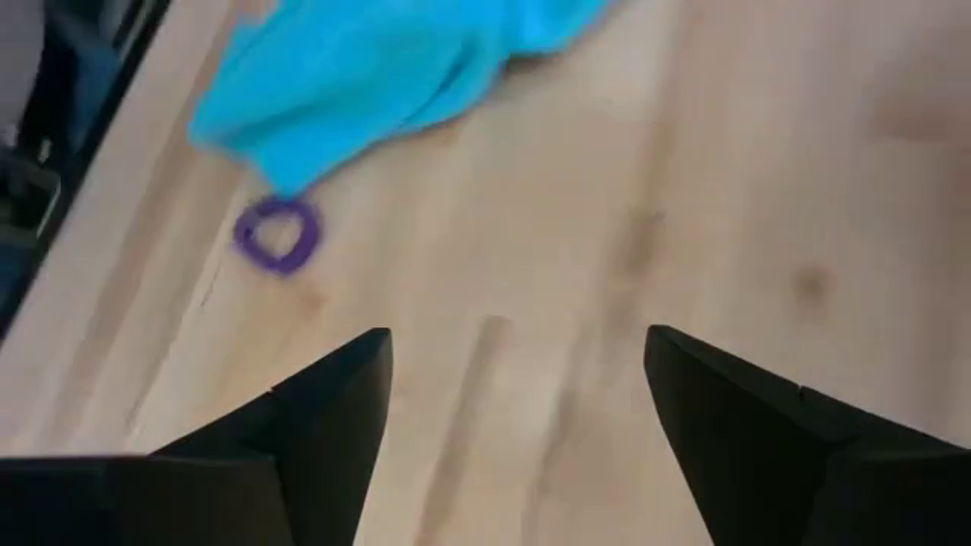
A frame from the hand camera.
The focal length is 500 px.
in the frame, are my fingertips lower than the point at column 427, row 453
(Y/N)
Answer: N
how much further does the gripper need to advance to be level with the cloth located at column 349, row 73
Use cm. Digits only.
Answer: 16.4
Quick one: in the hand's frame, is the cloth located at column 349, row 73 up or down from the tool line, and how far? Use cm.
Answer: up 6.1
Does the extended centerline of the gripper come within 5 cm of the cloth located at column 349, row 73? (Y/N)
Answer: N
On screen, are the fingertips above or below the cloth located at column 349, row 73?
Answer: below
